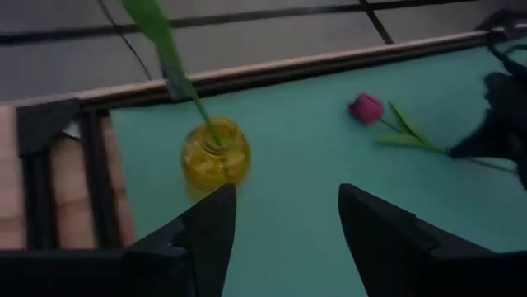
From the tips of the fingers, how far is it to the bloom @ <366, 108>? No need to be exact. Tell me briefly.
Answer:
314 mm from the fingertips.
